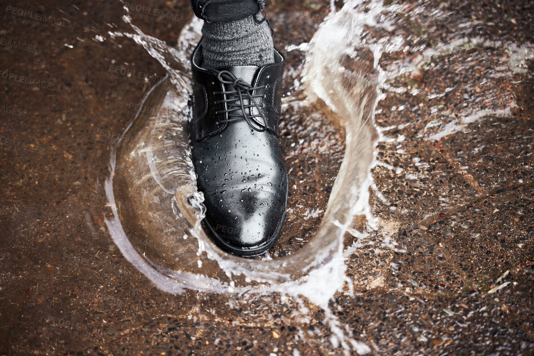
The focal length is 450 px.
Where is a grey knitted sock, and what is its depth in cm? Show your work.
Pixel: (237, 43)
Endpoints: (203, 44), (271, 42)
Size in the image = √((271 - 203)² + (44 - 42)²) = 68 px
True size ≈ 7.6 cm
Distance from the camera = focal length · true size / size in the image = 450 · 7.6 / 68 = 50.3 cm
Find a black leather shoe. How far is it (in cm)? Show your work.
Pixel: (239, 153)
Endpoints: (233, 67), (247, 255)
Size in the image = √((247 - 233)² + (255 - 67)²) = 189 px
True size ≈ 20.3 cm
Distance from the camera = focal length · true size / size in the image = 450 · 20.3 / 189 = 48.3 cm
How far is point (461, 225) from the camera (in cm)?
48.2
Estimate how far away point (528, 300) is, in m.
0.430
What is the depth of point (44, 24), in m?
0.631
